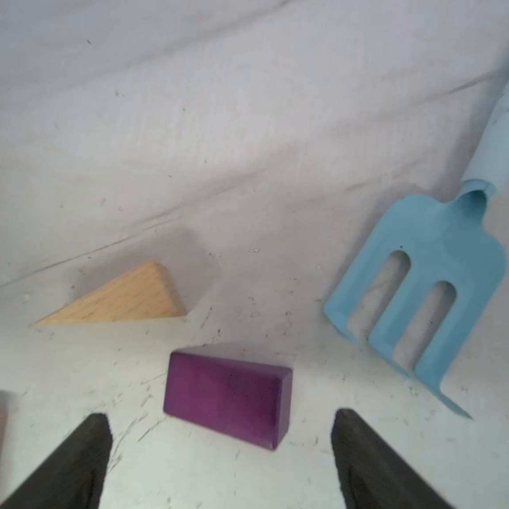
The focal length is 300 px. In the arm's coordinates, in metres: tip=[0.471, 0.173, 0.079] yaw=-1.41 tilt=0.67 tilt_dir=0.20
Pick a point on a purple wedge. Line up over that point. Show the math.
Purple wedge: pixel (225, 403)
Where the gripper would land: (222, 396)
Offset right in the image ≈ 0.001 m
Offset up in the image ≈ -0.003 m
Image right, in the arm's axes = (cos(yaw), sin(yaw)) = (cos(-1.41), sin(-1.41)) = (0.160, -0.987)
Image up, in the arm's axes = (-sin(yaw), cos(yaw)) = (0.987, 0.160)
Move = offset right × image right + offset up × image up = 0.001 × (0.160, -0.987) + (-0.003) × (0.987, 0.160) = (-0.003, -0.001) m
Goal = tip + move = (0.471, 0.173) + (-0.003, -0.001) = (0.468, 0.172) m
Length of the move = √((-0.003)² + (-0.001)²) = 0.003 m
Lined up already (within 0.02 m)? 0.003 < 0.02, so yes
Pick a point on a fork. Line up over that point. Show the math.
Fork: pixel (417, 284)
Where the gripper would land: (222, 396)
Offset right in the image ≈ 0.100 m
Offset up in the image ≈ 0.051 m
Image right, in the arm's axes = (cos(yaw), sin(yaw)) = (cos(-1.41), sin(-1.41)) = (0.160, -0.987)
Image up, in the arm's axes = (-sin(yaw), cos(yaw)) = (0.987, 0.160)
Move = offset right × image right + offset up × image up = 0.100 × (0.160, -0.987) + 0.051 × (0.987, 0.160) = (0.066, -0.091) m
Goal = tip + move = (0.471, 0.173) + (0.066, -0.091) = (0.537, 0.082) m
Length of the move = √(0.066² + (-0.091)²) = 0.112 m
Lined up already (within 0.02 m)? 0.112 ≥ 0.02, so no
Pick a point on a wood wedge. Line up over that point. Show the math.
Wood wedge: pixel (120, 298)
Where the gripper would land: (222, 396)
Offset right in the image ≈ -0.052 m
Offset up in the image ≈ 0.042 m
Image right, in the arm's axes = (cos(yaw), sin(yaw)) = (cos(-1.41), sin(-1.41)) = (0.160, -0.987)
Image up, in the arm's axes = (-sin(yaw), cos(yaw)) = (0.987, 0.160)
Move = offset right × image right + offset up × image up = -0.052 × (0.160, -0.987) + 0.042 × (0.987, 0.160) = (0.033, 0.058) m
Goal = tip + move = (0.471, 0.173) + (0.033, 0.058) = (0.504, 0.231) m
Length of the move = √(0.033² + 0.058²) = 0.067 m
Lined up already (within 0.02 m)? 0.067 ≥ 0.02, so no
